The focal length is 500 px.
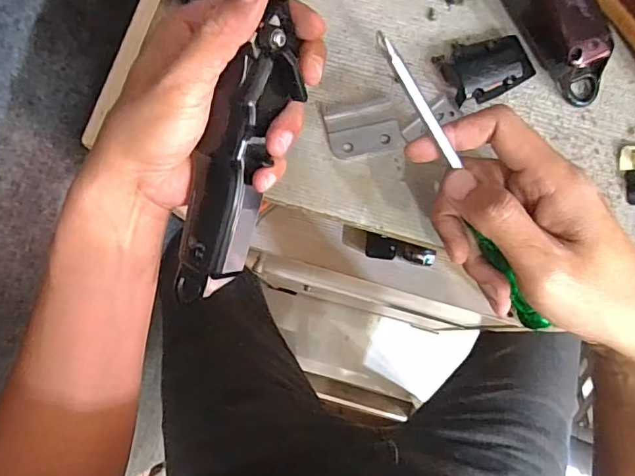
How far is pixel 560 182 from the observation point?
226mm

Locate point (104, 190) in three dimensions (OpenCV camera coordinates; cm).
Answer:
(-11.2, -2.5, 27.1)

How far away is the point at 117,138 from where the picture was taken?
0.838ft

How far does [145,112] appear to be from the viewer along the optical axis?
0.806 ft

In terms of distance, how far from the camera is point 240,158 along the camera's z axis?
26.6 centimetres

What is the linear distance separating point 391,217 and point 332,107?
81 millimetres

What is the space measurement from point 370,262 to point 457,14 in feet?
0.976

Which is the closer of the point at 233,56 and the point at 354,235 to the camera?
the point at 233,56

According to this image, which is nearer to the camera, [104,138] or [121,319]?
[104,138]

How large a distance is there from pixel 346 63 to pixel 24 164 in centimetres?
27.1

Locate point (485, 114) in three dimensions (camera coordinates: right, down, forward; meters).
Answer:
(0.083, -0.061, 0.243)

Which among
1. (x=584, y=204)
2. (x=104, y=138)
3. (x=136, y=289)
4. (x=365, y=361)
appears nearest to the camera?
(x=584, y=204)

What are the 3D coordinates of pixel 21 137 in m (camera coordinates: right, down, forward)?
(-0.228, -0.078, 0.400)

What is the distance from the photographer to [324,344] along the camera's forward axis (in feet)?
3.760

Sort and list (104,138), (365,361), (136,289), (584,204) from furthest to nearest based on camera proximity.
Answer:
(365,361), (136,289), (104,138), (584,204)

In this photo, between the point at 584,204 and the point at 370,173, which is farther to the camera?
the point at 370,173

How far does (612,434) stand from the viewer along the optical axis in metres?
0.294

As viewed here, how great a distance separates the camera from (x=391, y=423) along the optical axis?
61.2 cm

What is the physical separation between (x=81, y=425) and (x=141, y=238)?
119mm

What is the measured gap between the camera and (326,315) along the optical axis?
3.776 ft

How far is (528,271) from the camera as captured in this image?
0.227 m

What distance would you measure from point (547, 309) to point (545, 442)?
1.411 feet
